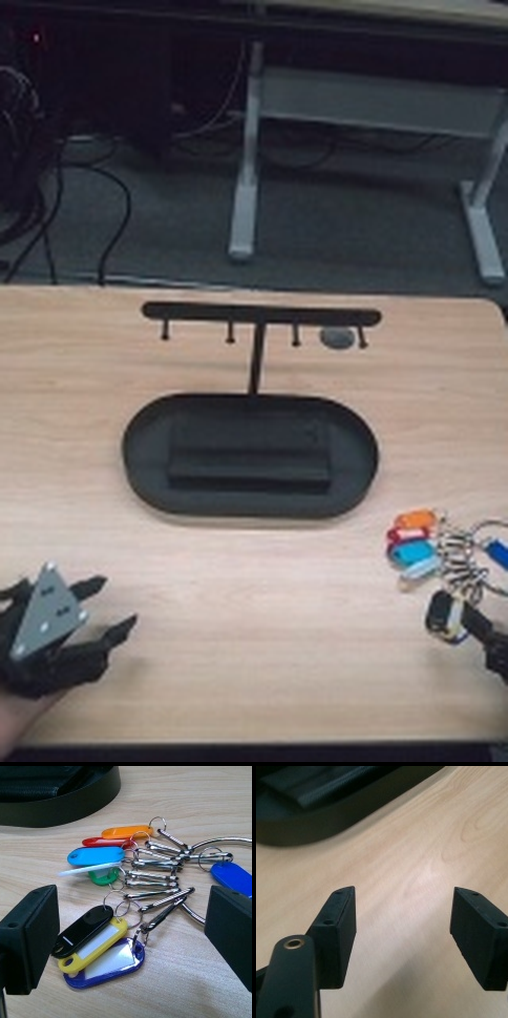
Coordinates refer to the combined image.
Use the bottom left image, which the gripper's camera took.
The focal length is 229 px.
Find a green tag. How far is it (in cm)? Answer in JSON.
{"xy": [103, 876], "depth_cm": 17.2}
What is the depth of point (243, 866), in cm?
16.2
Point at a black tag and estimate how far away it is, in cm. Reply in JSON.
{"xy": [82, 929], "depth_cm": 14.3}
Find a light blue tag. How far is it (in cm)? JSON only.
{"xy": [96, 856], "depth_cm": 18.1}
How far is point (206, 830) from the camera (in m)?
0.195
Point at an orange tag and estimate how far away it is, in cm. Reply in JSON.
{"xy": [126, 831], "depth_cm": 20.5}
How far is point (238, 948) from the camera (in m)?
0.079
